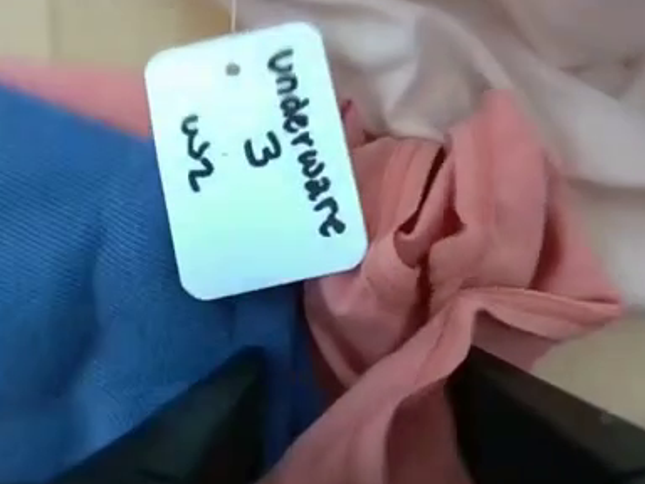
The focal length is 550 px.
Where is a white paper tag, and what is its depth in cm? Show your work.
Location: (266, 219)
Edges: (229, 35), (278, 282)
Size in the image = √((278 − 229)² + (282 − 35)²) = 252 px
True size ≈ 4.6 cm
Distance = focal length × true size ÷ size in the image = 550 × 4.6 ÷ 252 = 10.0 cm
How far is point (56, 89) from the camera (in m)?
0.11
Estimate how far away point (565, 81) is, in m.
0.12
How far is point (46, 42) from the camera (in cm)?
13.0
